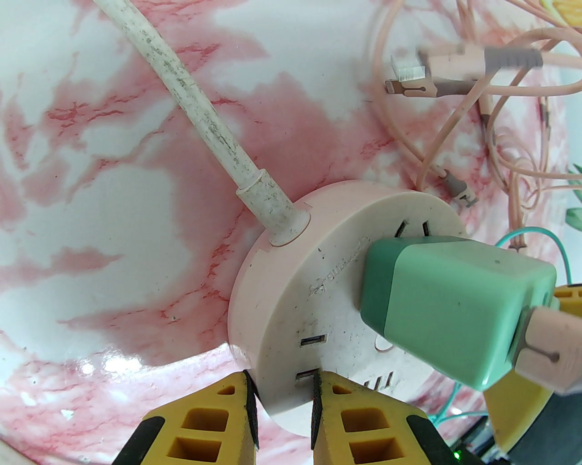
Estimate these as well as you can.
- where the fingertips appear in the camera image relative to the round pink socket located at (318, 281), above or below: below
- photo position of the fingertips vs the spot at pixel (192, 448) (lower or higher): higher
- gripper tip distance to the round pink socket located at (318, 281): 3.9cm
